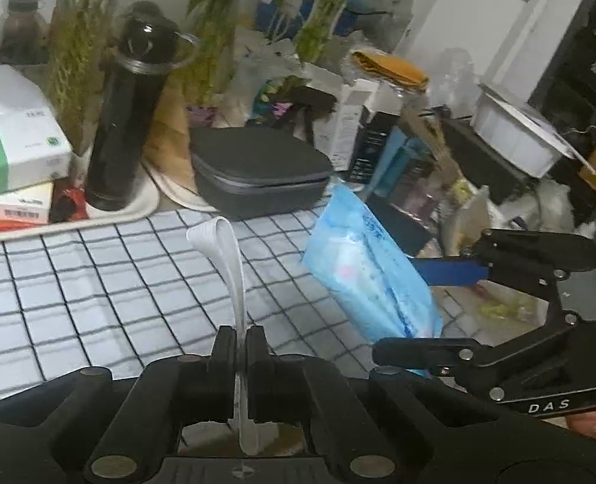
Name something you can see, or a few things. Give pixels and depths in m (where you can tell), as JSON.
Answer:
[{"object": "checked cloth", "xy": [10, 304], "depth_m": 0.347}, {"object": "black flask", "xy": [127, 116], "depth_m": 0.434}, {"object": "grey zip case", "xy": [258, 174], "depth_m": 0.559}, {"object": "thin white flat strip", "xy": [226, 269]}, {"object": "pack", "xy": [370, 274], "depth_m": 0.216}]

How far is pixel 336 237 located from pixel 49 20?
890mm

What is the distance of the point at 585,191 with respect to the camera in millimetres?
1054

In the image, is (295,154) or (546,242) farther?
(295,154)

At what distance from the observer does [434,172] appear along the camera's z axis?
72.0 centimetres

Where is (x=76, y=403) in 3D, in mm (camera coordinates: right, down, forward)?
(-40, 31, 70)

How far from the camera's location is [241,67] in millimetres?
757

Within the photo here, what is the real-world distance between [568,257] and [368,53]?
2.675 ft

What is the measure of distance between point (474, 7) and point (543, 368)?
1.313m

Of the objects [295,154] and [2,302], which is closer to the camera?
[2,302]

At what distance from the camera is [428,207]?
74.2cm

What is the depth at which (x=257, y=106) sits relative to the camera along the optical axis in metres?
0.735

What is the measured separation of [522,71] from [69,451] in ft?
4.601

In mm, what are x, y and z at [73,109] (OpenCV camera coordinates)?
(-294, -178, 507)

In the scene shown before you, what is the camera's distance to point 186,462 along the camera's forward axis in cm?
6.1

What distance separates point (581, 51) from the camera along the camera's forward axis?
39.52 inches

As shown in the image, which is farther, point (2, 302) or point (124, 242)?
point (124, 242)

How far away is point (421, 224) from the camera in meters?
0.697
